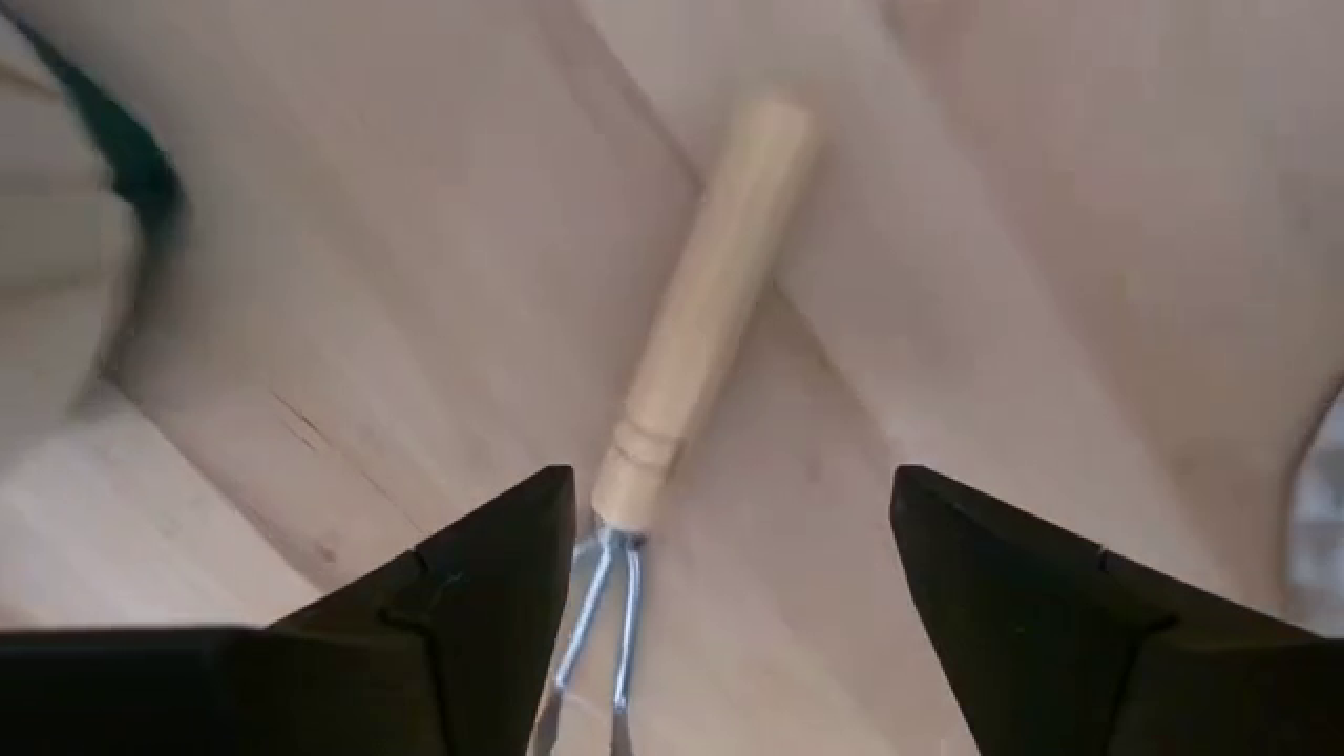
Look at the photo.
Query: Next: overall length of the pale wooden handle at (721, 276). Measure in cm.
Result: It comes to about 9.1cm.
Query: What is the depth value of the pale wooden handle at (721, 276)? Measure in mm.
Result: I'd say 131mm.
